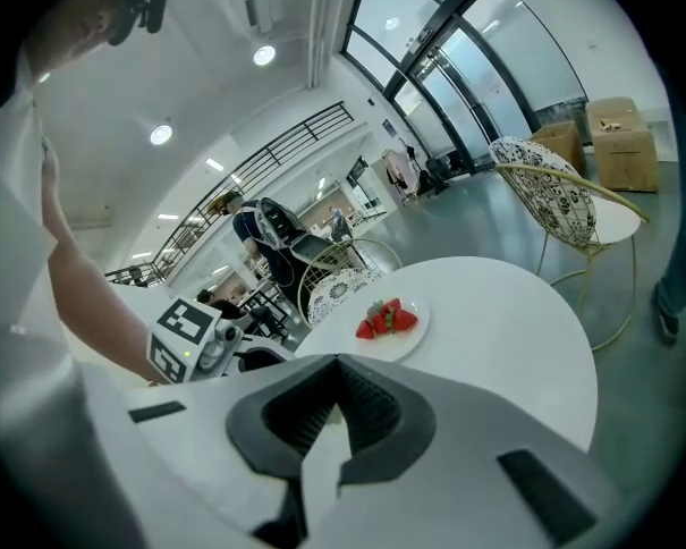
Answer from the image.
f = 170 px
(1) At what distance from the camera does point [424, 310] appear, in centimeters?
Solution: about 25.1 centimeters
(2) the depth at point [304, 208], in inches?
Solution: about 197.4 inches
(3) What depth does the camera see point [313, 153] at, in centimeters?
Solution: about 402.3 centimeters
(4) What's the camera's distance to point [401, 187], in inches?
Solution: about 165.4 inches
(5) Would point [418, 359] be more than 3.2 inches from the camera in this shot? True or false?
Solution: true
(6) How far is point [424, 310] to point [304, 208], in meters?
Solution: about 5.368 meters
